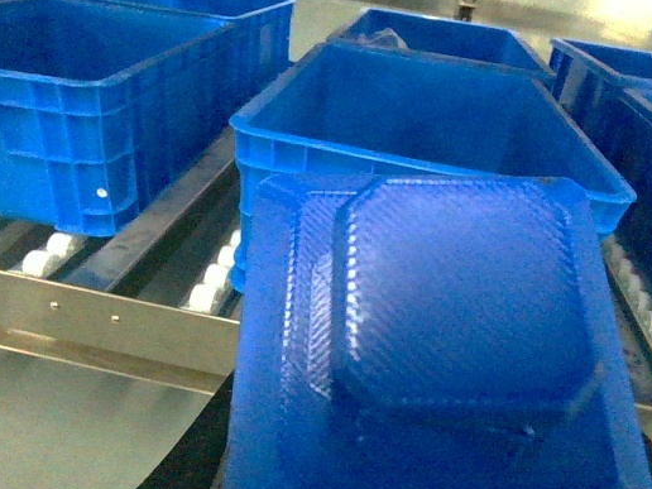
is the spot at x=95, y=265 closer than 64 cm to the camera yep
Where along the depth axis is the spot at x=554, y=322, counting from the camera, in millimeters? 61
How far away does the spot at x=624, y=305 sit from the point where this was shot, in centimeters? 57.7
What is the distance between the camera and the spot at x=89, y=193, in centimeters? 51.1
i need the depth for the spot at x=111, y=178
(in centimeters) 51.0
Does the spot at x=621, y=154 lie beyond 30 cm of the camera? yep
